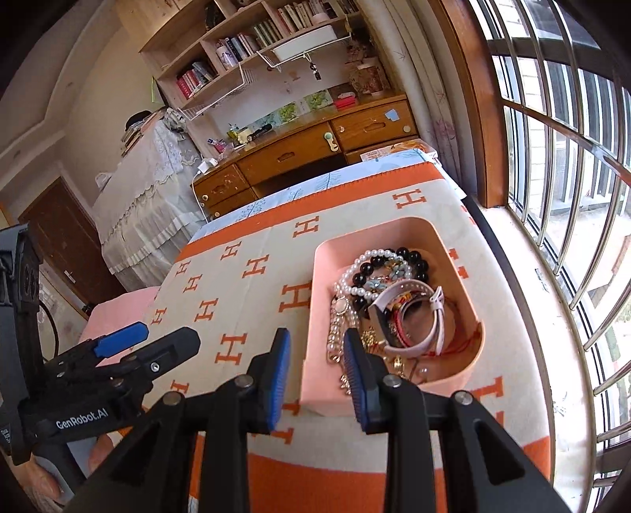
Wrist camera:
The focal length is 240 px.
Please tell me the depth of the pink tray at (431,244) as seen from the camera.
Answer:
227 millimeters.
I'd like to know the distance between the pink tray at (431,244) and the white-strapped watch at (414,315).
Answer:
76 millimeters.
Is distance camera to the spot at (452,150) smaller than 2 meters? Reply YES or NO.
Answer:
YES.
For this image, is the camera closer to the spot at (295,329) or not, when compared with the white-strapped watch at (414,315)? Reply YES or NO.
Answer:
NO.
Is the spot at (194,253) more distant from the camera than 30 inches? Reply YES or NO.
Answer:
NO.
